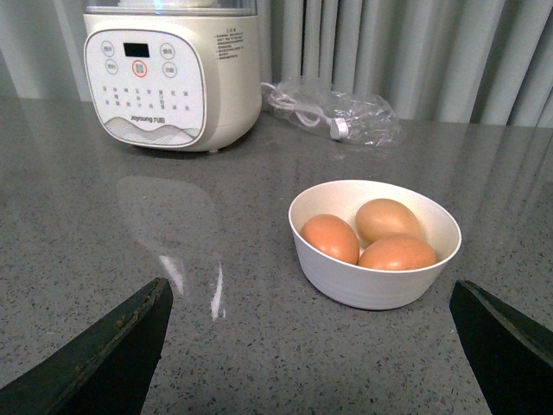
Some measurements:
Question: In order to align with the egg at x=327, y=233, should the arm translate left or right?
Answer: The side of the gripper that the egg at x=327, y=233 is on is the right.

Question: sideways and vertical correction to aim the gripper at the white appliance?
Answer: Relative to where the gripper currently aims, the white appliance lies 12.4 centimeters left and 2.1 centimeters up.

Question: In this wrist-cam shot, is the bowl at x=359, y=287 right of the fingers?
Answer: Yep

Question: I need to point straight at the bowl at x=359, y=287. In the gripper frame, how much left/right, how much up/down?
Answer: The in-plane displacement from the gripper axis to the bowl at x=359, y=287 amounts to 4.2 centimeters right and 7.4 centimeters down.

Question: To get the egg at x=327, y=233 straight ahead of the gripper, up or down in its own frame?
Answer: In the gripper's frame, pointing straight at the egg at x=327, y=233 requires the gripper to move down.

